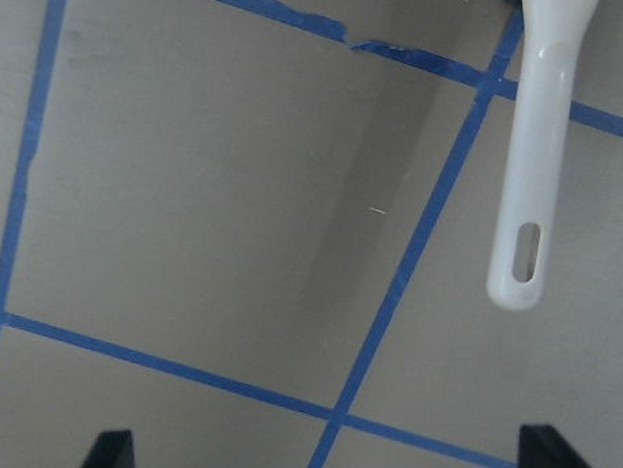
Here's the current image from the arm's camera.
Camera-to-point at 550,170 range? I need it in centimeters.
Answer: 28.9 centimeters
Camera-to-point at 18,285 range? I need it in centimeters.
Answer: 39.8 centimeters
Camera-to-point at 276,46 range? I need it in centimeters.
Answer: 33.8 centimeters
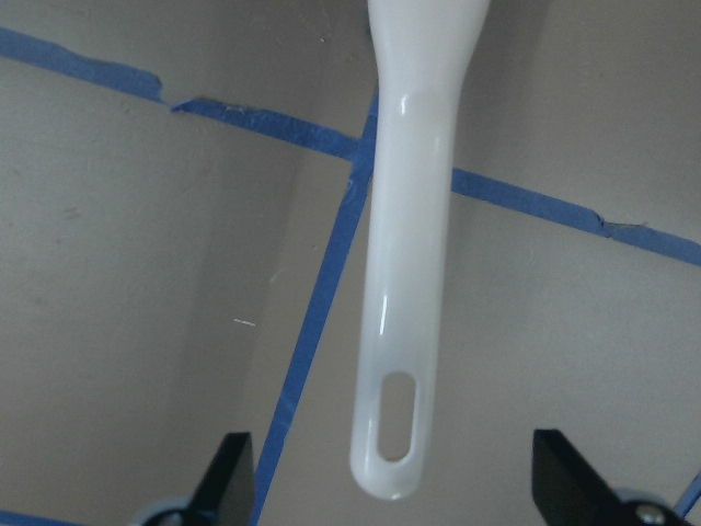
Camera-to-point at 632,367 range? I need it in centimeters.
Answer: 25.1 centimeters
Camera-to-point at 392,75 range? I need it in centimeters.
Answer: 14.0 centimeters
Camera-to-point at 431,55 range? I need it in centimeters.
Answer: 14.0 centimeters
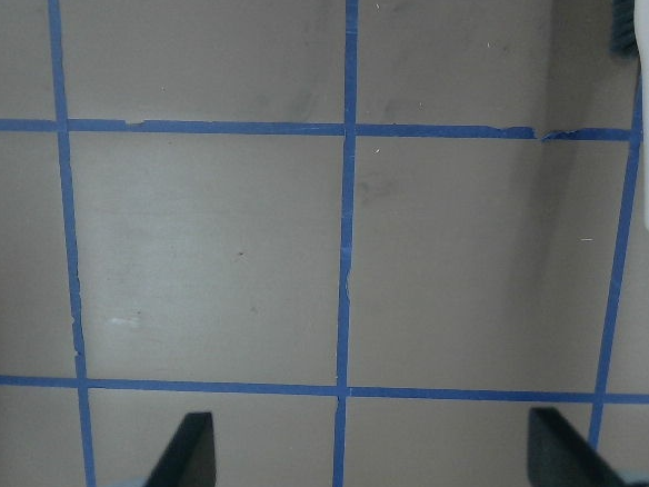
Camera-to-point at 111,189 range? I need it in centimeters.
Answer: 45.0 centimeters
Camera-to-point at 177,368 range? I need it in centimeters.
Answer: 48.5 centimeters
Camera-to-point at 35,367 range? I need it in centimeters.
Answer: 49.1 centimeters
